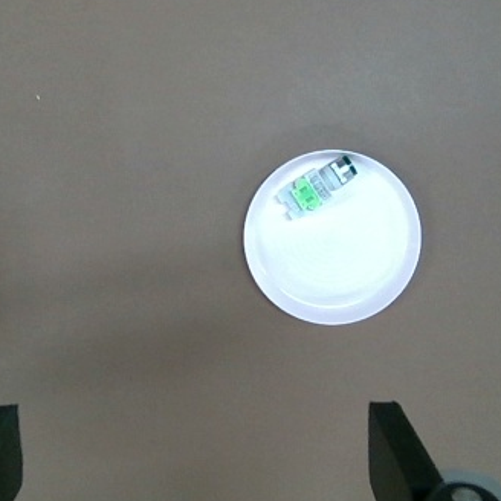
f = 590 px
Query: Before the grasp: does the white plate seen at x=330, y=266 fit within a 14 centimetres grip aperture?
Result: No.
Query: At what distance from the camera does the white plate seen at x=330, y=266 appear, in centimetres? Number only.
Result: 63.6
